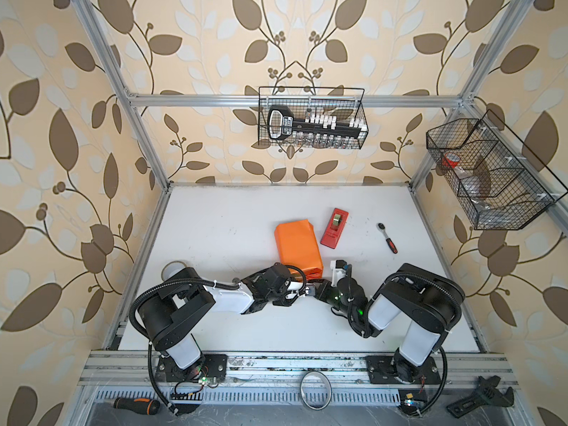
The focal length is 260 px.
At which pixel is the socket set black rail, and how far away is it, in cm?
(317, 130), 85.5 cm
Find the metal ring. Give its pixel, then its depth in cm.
(315, 387), 72.9 cm
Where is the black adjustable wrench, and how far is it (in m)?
(487, 393), 0.707 m
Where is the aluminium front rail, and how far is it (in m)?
(113, 378), 0.740 m
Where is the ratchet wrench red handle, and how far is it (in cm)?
(381, 226), 106.0 cm
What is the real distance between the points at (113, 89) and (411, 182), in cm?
128.0
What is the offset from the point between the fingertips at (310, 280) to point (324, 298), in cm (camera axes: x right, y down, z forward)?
3.3, 3.1, -9.4
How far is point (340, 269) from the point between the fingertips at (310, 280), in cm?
13.2
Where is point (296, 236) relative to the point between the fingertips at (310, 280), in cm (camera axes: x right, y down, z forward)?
-4.4, -14.8, 5.7
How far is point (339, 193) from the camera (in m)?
1.212
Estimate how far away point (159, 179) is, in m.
1.212
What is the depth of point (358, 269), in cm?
96.0
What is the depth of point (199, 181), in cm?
125.8
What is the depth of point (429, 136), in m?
0.859
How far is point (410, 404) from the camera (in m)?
0.717
